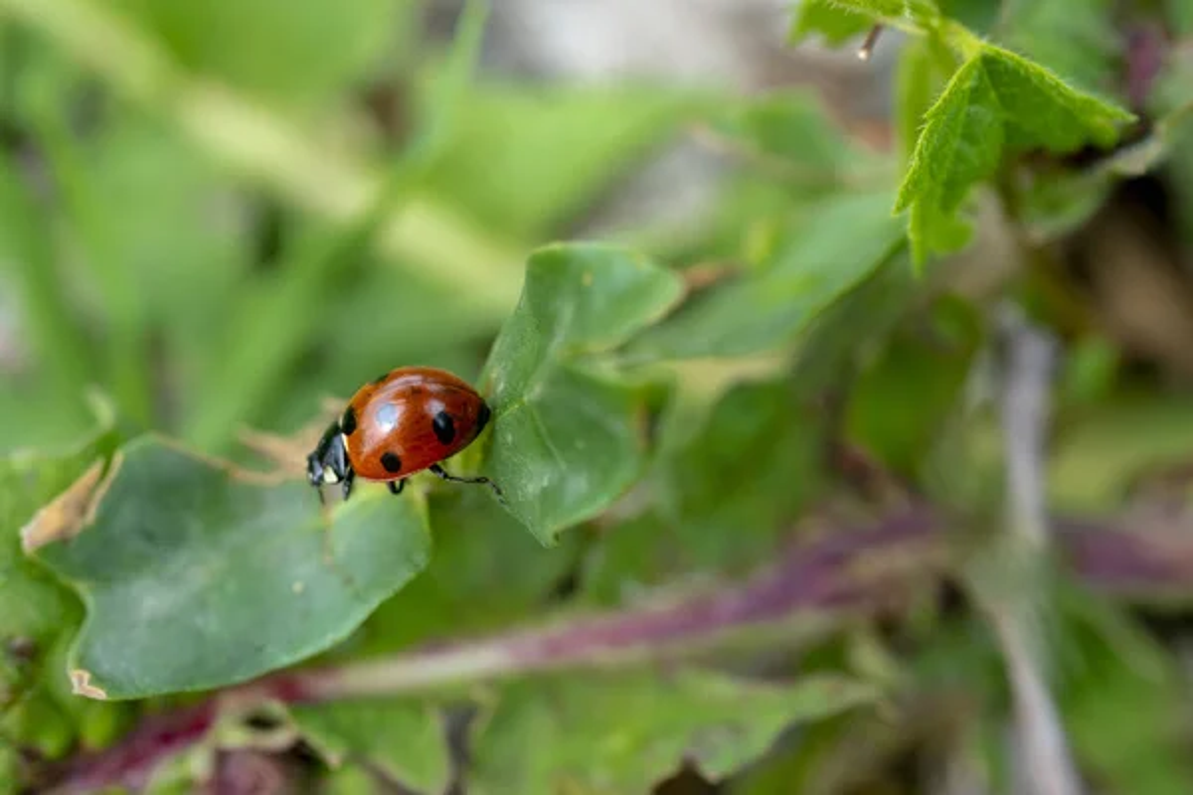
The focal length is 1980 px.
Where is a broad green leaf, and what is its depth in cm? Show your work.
Location: (221, 573)
Opposite edges: (62, 577), (428, 545)
Apparent size = sqrt((428 - 62)^2 + (577 - 545)^2) = 367 px
True size: about 1.4 cm
Distance = focal length * true size / apparent size = 1980 * 1.4 / 367 = 7.6 cm
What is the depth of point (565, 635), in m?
0.09
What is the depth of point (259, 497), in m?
0.08
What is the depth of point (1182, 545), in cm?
9.7
